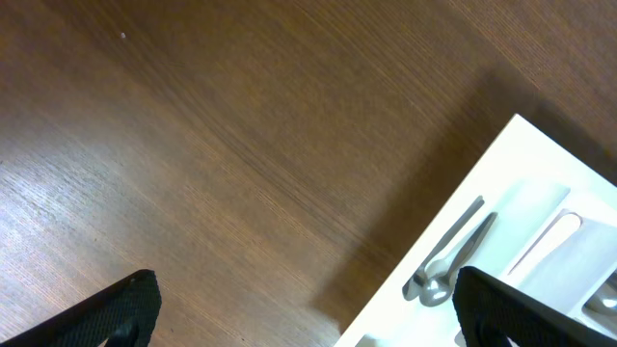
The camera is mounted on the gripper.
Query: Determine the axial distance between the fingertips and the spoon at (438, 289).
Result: Approximately 19.0 centimetres
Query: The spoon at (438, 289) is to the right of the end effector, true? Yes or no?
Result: Yes
